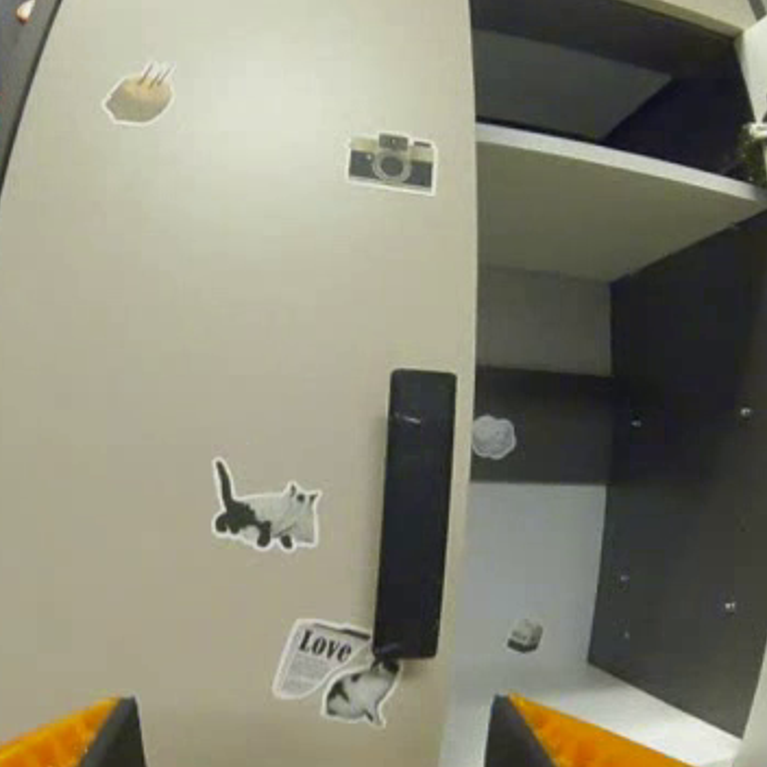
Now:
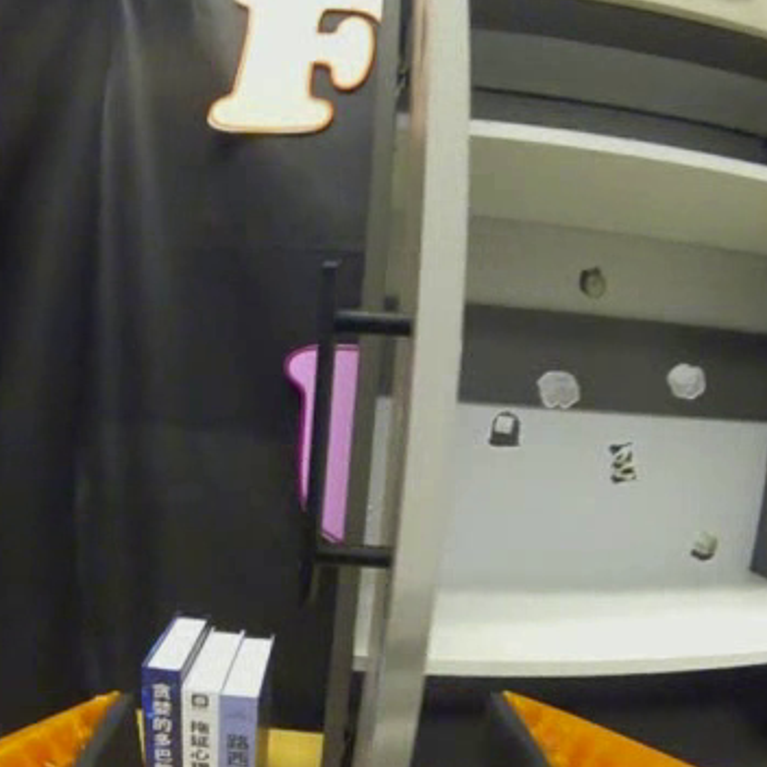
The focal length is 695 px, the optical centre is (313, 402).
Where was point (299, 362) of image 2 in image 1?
hidden
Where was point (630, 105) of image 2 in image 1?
hidden
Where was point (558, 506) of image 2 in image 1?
hidden
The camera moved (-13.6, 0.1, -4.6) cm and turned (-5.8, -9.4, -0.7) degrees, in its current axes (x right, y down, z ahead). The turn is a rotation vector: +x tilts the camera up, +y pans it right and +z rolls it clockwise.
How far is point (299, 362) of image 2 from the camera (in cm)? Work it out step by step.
In image 1: hidden, so can't triangulate
Depth ≈ 86.6 cm
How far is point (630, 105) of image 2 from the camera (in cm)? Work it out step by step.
In image 1: hidden, so can't triangulate
Depth ≈ 65.9 cm
